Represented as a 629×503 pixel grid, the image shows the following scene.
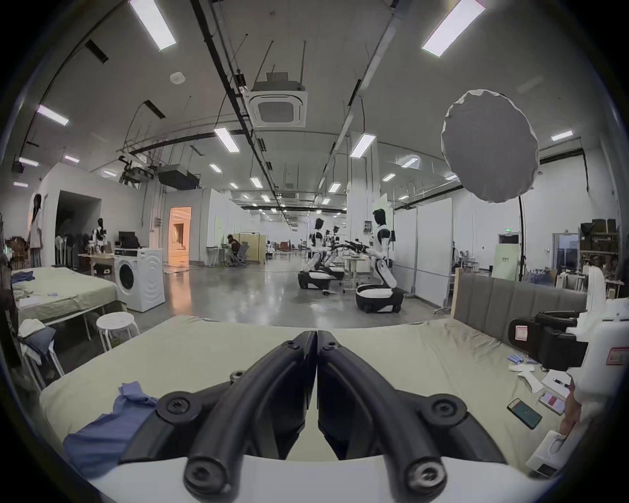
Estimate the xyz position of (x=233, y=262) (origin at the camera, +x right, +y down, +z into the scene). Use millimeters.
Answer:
(-3365, 432, 7273)

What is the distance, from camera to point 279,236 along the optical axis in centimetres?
850.5

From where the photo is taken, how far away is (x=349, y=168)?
6.41m

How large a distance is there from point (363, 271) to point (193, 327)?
565.0 cm

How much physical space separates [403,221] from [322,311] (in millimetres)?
2777

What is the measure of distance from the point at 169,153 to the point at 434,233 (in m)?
9.36

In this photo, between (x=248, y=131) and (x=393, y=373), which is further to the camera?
(x=248, y=131)

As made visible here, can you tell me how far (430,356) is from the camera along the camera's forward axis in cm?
68.1

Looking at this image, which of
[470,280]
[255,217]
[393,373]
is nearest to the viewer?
[393,373]

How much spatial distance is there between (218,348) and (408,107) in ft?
21.86

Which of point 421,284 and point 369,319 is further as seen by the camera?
point 421,284

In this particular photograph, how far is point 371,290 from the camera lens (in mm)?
2698

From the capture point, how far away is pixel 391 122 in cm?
503.2

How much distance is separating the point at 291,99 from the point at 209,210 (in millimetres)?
5789

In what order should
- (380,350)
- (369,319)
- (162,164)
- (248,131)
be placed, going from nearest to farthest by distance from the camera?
(380,350) < (369,319) < (248,131) < (162,164)

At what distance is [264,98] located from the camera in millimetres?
2246

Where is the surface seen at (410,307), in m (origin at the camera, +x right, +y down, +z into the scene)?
(1.636, 0.938, 2.823)

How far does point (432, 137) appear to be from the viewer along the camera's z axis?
5.22m

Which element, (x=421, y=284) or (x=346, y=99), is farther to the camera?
(x=346, y=99)

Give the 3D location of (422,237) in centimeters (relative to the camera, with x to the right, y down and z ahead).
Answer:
(207.7, -29.2, 319.3)

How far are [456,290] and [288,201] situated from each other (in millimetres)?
8869

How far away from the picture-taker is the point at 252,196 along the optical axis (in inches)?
341.43

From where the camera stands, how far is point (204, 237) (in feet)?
21.48
